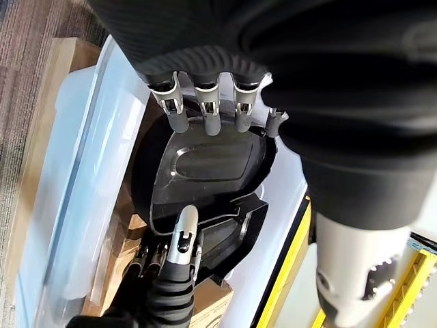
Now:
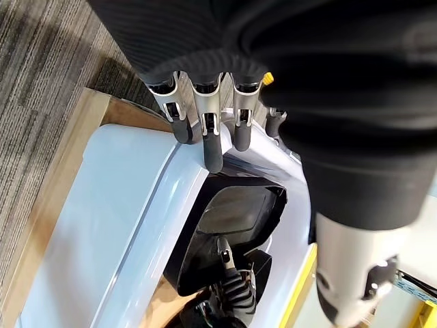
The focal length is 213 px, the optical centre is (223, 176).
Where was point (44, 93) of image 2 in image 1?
[10, 46]
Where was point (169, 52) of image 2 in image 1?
on the gripper
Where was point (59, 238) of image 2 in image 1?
[43, 193]
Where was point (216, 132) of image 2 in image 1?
moved
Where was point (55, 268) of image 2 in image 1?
[43, 221]
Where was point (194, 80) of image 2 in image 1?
on the gripper
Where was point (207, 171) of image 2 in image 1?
moved
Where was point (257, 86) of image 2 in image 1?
on the gripper
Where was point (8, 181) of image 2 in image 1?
out of view
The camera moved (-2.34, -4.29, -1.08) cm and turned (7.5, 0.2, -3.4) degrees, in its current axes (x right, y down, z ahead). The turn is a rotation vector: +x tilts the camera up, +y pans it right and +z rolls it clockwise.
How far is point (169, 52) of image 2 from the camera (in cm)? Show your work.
Same point in image 1: it moves with the camera, so can't triangulate
Depth ≈ 6.9 cm
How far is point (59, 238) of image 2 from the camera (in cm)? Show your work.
Same point in image 1: (43, 193)
Lens distortion: small
With the camera's turn undone = (43, 193) rotated by (-7.5, -0.2, 3.4) degrees = (37, 211)
Shift in y = 211 − 238 = -27 px
Pixels from centre = 211 − 176 = 35 px
Depth = (focal length × move down − pixels from centre × move ahead) ÷ shift = (213 × (-4.29) − 35 × (-1.08)) ÷ (-27) = (-913.77 − (-37.8)) ÷ (-27) = -875.97 ÷ (-27) = 32.4 cm
